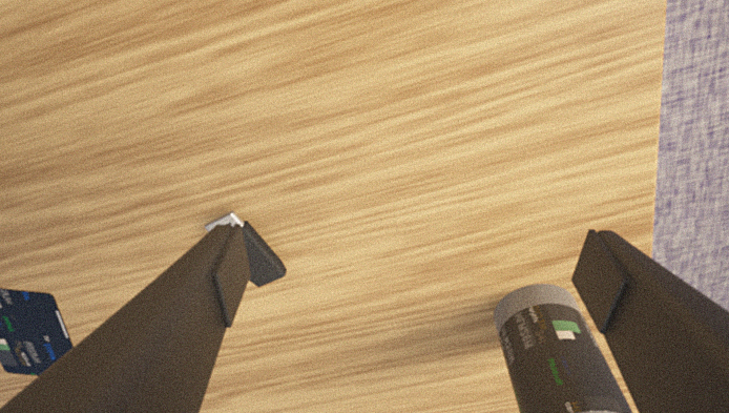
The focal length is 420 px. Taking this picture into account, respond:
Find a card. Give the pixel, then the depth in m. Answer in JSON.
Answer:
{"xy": [20, 327], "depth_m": 0.277}

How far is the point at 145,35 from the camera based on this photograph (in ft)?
0.564

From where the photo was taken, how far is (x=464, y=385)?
0.987ft

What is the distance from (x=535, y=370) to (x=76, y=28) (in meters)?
0.253

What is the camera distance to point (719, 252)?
3.649 ft

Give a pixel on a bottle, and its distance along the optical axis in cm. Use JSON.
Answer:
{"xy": [560, 370], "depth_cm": 20.0}

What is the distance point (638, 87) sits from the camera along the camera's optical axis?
177 mm

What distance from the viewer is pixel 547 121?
0.614 feet

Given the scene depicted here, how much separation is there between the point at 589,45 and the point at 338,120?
0.358 ft

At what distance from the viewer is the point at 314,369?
0.969 ft

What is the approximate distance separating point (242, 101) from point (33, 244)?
0.504 feet

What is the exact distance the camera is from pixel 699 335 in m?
0.073

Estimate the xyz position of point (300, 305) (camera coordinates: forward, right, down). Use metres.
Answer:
(0.260, -0.038, 0.059)

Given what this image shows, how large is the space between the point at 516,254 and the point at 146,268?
0.683 ft

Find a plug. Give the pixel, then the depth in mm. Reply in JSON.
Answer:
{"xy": [256, 249], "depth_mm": 225}

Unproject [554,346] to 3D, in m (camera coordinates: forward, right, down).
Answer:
(0.210, 0.094, 0.069)

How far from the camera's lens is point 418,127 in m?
0.191
